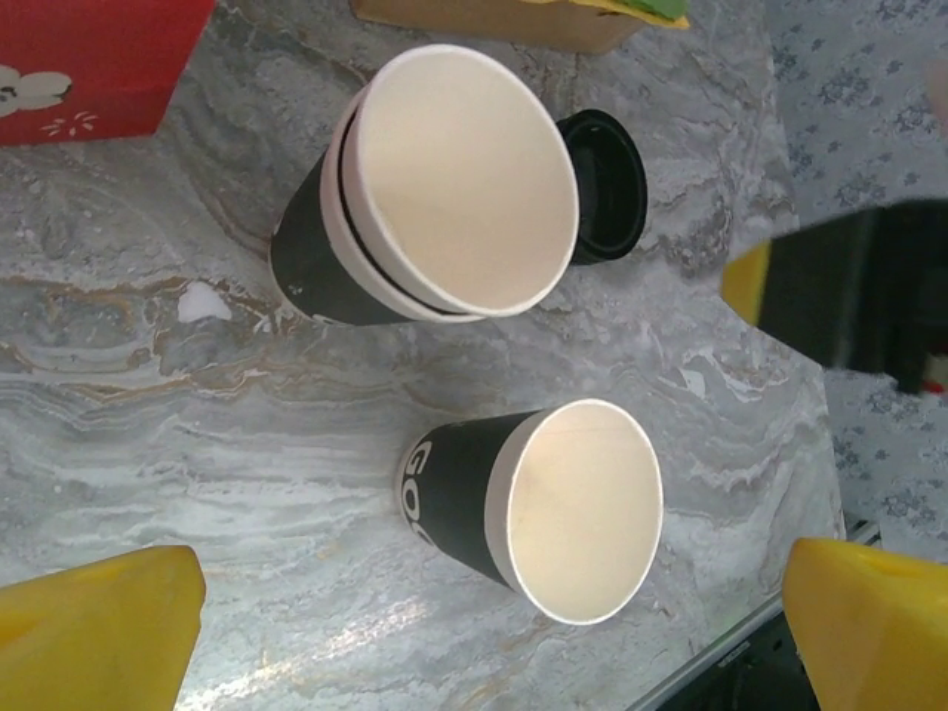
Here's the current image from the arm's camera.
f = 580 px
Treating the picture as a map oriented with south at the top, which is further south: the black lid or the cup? the black lid
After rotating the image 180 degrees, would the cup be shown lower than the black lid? no
